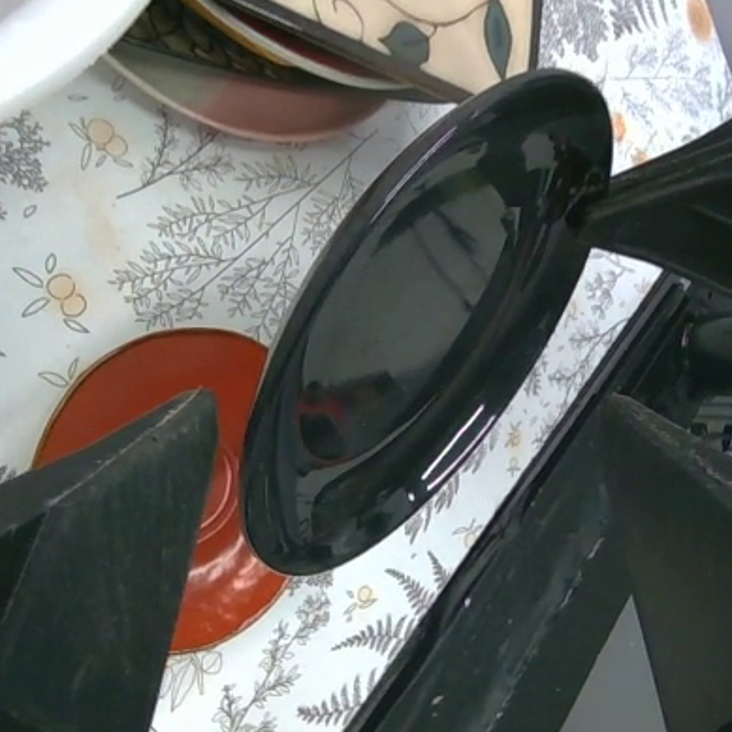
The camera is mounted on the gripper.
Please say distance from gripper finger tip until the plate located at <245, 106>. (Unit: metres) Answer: 0.200 m
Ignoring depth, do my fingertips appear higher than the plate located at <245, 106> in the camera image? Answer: no
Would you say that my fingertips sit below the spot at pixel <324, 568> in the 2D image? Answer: no
